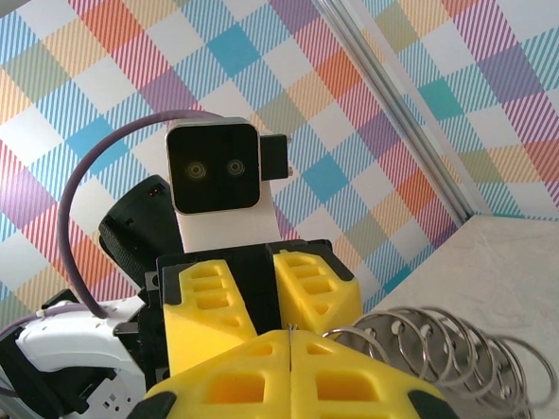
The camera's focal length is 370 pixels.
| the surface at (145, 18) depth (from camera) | 0.766 m |
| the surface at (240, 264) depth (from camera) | 0.178 m |
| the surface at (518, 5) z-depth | 0.528 m |
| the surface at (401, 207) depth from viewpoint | 0.926 m |
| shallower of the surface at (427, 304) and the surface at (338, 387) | the surface at (338, 387) |
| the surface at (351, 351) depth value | 0.078 m |
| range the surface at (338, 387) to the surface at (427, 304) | 0.741 m |
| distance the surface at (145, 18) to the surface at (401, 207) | 0.719 m |
